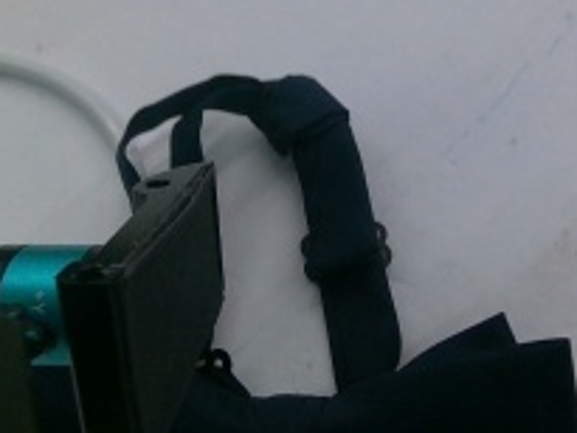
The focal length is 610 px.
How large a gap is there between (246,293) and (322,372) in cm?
2.8

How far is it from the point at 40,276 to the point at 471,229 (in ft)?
0.365

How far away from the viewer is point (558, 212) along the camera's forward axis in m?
0.156

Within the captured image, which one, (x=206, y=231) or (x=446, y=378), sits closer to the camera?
(x=206, y=231)

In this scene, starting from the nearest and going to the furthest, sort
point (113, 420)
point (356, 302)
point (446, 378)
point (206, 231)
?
1. point (113, 420)
2. point (206, 231)
3. point (446, 378)
4. point (356, 302)

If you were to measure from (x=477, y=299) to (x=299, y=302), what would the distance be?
0.045 m

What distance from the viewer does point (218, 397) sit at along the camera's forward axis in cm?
11.8

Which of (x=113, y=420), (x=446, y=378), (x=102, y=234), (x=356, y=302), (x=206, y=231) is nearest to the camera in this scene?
(x=113, y=420)

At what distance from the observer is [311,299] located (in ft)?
0.513

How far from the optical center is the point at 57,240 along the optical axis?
0.172 meters

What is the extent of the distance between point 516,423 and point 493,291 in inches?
1.62

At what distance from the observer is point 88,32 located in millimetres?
197

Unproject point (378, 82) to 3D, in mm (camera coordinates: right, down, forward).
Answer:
(27, -40, 177)

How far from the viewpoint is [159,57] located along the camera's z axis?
0.190m

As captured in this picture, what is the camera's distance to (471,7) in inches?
7.22

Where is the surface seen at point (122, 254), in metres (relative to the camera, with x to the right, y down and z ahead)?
(-0.019, 0.004, 0.074)

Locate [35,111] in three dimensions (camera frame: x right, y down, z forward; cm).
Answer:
(-7.4, -3.1, 18.8)

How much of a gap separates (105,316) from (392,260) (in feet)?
0.327

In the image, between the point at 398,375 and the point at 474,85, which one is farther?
the point at 474,85

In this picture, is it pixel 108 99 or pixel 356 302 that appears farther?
pixel 108 99

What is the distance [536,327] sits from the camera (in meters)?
0.146

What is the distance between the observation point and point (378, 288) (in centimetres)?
14.9

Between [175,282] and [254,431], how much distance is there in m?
0.053
